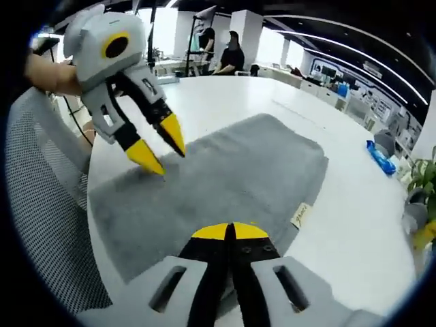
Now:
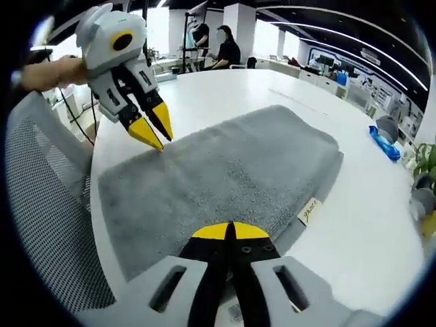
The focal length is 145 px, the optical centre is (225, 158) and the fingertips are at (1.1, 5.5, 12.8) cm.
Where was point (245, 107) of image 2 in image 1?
[244, 115]
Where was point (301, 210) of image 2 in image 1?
[293, 215]
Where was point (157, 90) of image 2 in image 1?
[164, 99]
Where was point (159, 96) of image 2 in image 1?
[166, 106]
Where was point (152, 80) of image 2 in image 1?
[158, 87]
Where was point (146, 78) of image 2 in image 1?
[151, 86]
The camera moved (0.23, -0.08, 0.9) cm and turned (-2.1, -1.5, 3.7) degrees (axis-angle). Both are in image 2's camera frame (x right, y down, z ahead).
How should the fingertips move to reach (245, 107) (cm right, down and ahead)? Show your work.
Match in image 1: (244, 115)
Lens distortion: small
Corrected for the turn = (244, 115) rotated by (2.1, 1.5, -3.7) degrees = (245, 108)
Disparity in y = 108 - 107 = 1 px, too small to triangulate
Depth by eye ~ 32.4 cm
Right of the camera ~ 4.7 cm
Down from the camera ~ -12.0 cm
Offset = (right, down, depth) - fingertips = (4.7, -12.0, 32.4) - (1.1, 5.5, 12.8) = (3.6, -17.5, 19.6) cm
Between the fingers? no
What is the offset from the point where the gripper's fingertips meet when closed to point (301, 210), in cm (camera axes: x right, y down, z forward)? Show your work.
Match in image 1: (293, 215)
Lens distortion: too large to triangulate
Depth by eye ~ 13.4 cm
Right of the camera ~ 8.2 cm
Down from the camera ~ 5.7 cm
Offset = (right, down, depth) - fingertips = (8.2, 5.7, 13.4) - (1.1, 5.5, 12.8) = (7.1, 0.2, 0.6) cm
Between the fingers? no
